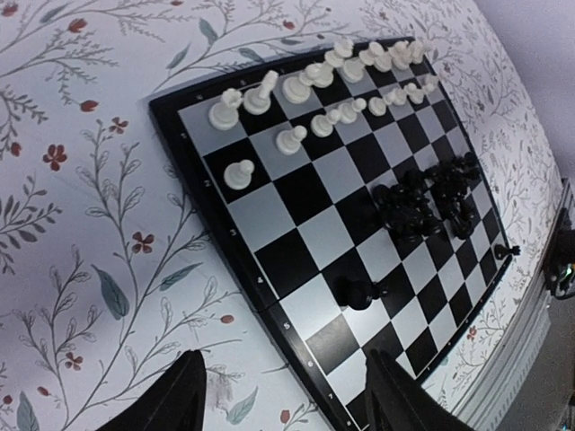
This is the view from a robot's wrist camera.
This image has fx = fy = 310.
Operator: How far does the spot at pixel (133, 375) lie from the point of view of this shot? Don't use digits.
Robot: Six inches
Operator: How far from the camera would you say the spot at pixel (512, 109) is? Don't use digits.
Robot: Sixteen inches
Operator: What depth would a depth sensor at the camera report for the spot at pixel (312, 175)? Don't use digits.
Robot: Eight inches
Operator: The spot at pixel (507, 165) vs the spot at pixel (402, 57): is the first one nearer the camera? (yes/no)
Robot: No
Operator: Could you estimate how far the spot at pixel (500, 257) is from the camera? Don't use digits.
Robot: Eleven inches
Operator: Length of the straight line joining the spot at pixel (402, 57) and the spot at pixel (312, 175)? Don't use digits.
Robot: Six inches
Operator: the depth at the spot at pixel (309, 281)? Don't use digits.
Robot: Seven inches
